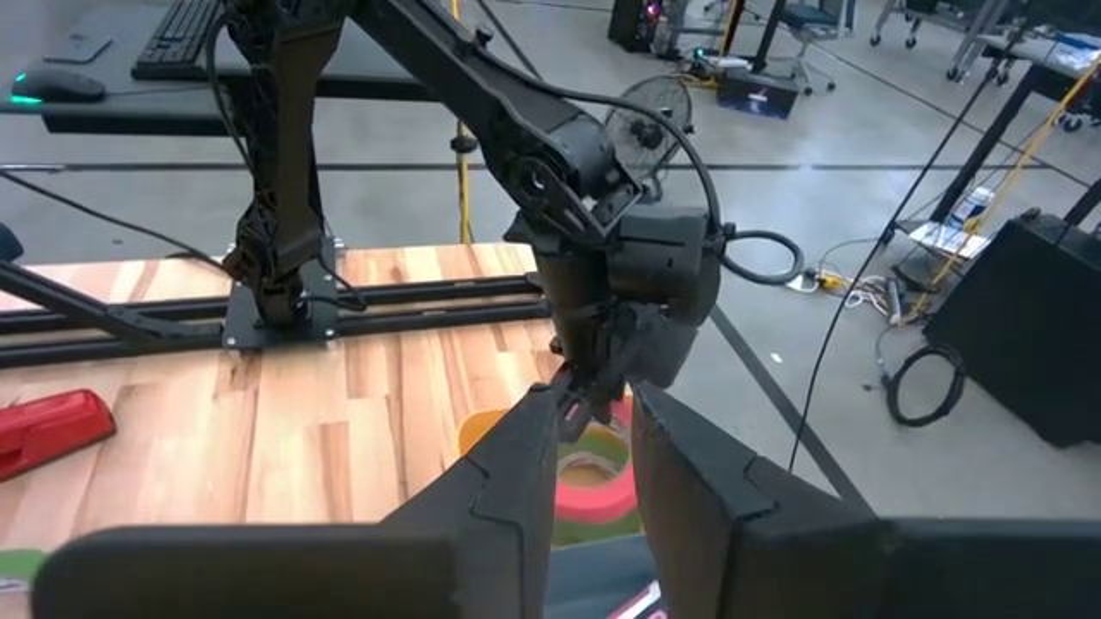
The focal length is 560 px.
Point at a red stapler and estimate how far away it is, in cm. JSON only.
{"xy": [52, 427], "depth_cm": 51.1}
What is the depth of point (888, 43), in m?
6.206
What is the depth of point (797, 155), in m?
3.604
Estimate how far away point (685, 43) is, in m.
4.940
